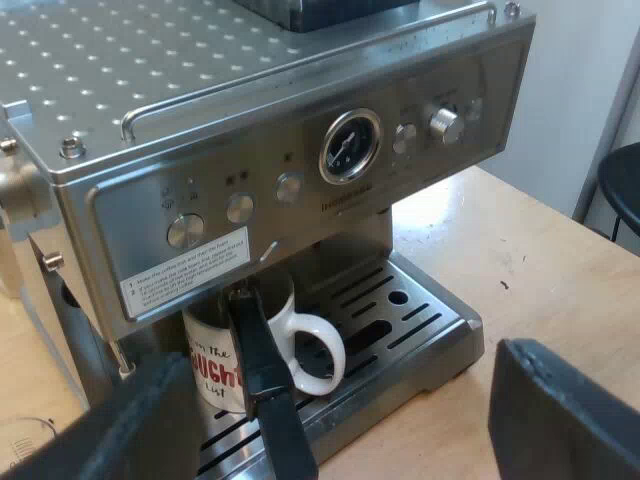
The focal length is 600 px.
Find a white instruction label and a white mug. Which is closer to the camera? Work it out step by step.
White instruction label: at (174, 277), depth ~ 30.1 cm
White mug: at (214, 360), depth ~ 42.7 cm
Compare the depths: 30.1 < 42.7
Closer to the camera: white instruction label
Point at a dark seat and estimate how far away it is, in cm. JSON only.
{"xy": [618, 172], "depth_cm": 117.5}
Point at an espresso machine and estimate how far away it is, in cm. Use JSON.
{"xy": [194, 145], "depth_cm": 26.6}
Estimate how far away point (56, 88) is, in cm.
28.8
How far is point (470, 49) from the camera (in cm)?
35.3
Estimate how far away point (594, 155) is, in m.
1.499
